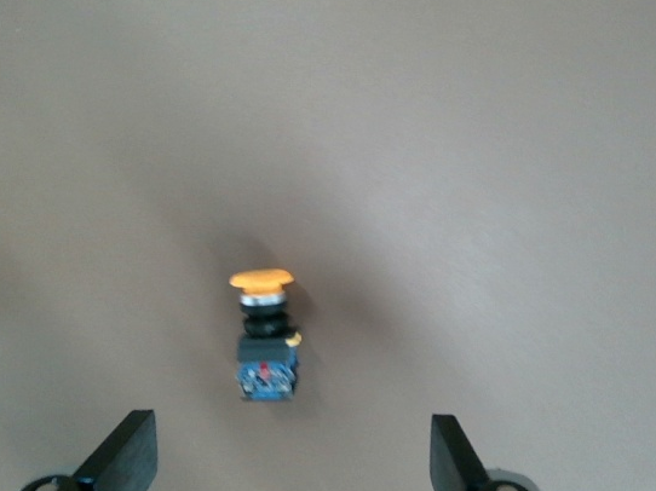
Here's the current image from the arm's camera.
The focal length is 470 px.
What's the approach distance from the fingertips to the button located at [265, 339]? Give it in millimeters. Digits only.
127
I need to center on the button located at [265, 339]. Shift left or right?
left
